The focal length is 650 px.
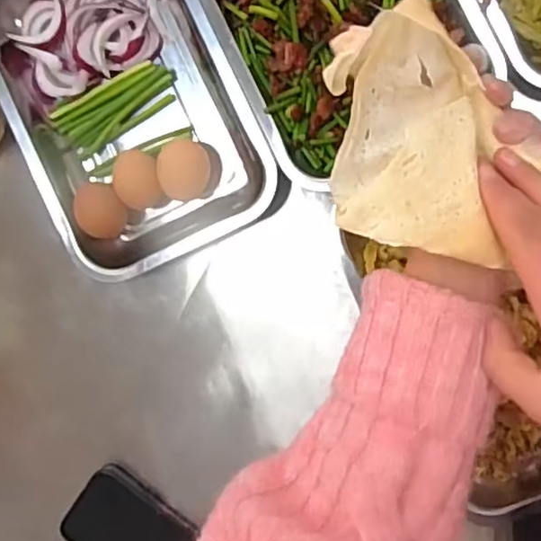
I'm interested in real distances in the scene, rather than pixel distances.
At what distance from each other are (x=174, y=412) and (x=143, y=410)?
0.031 meters

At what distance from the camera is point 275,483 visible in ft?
1.269

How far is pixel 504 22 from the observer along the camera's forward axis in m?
0.496

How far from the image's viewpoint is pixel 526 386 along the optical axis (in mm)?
314

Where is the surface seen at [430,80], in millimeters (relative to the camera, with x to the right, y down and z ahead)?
(85, -101, 332)

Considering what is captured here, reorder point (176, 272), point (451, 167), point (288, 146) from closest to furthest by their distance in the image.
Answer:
1. point (451, 167)
2. point (288, 146)
3. point (176, 272)

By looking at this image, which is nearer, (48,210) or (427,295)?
(427,295)

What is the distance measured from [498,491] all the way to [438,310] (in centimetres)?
30.7

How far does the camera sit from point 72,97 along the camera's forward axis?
61.3 centimetres

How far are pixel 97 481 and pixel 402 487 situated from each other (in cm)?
38.7

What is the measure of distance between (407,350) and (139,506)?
395mm

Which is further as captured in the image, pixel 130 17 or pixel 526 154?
pixel 130 17

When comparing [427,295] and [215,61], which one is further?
[215,61]

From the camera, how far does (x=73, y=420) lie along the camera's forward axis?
2.170ft

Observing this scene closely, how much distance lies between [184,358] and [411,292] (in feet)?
1.079

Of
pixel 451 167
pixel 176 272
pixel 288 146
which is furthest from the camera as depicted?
pixel 176 272

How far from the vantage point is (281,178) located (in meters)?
0.560

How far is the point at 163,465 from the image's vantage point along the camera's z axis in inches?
25.16

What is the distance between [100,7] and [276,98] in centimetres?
19.2

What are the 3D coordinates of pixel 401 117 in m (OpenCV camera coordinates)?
(0.071, -0.084, 0.344)

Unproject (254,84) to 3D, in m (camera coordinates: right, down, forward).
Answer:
(-0.014, -0.161, 0.553)

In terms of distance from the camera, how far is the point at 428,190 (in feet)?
1.096

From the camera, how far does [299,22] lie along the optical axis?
1.750ft
